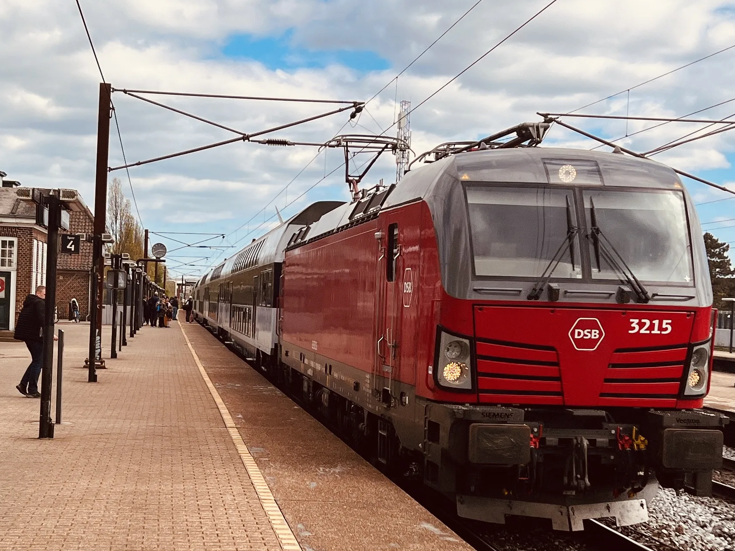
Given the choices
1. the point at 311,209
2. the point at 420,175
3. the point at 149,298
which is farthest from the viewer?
the point at 149,298

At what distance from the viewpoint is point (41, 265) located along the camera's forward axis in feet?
159

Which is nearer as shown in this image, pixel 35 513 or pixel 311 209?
pixel 35 513

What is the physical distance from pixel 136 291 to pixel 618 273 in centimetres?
4299

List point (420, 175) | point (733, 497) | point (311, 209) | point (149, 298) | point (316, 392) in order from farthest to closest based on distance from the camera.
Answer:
point (149, 298)
point (311, 209)
point (316, 392)
point (733, 497)
point (420, 175)

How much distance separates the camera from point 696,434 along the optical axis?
906cm

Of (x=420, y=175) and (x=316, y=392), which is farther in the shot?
(x=316, y=392)

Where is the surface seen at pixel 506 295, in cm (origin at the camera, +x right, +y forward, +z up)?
(106, 913, -16)

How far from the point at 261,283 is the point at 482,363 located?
17.2 metres

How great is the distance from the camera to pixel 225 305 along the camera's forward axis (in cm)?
3856

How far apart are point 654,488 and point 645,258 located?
226 cm

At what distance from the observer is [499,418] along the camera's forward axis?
8868mm

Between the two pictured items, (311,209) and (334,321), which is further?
(311,209)

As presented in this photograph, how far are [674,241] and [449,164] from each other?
1.93 m

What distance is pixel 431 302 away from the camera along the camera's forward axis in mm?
9557

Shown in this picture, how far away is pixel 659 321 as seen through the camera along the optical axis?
30.4 ft

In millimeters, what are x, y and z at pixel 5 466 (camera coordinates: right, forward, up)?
(-3511, 11196, -1854)

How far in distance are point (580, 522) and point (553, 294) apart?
1.85 m

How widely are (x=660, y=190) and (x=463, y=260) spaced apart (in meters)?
1.87

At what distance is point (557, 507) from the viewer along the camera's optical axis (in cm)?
931

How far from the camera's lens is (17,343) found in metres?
34.5

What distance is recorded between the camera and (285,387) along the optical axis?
23033mm

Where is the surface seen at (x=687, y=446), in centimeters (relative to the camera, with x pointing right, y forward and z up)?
(242, 902, -130)
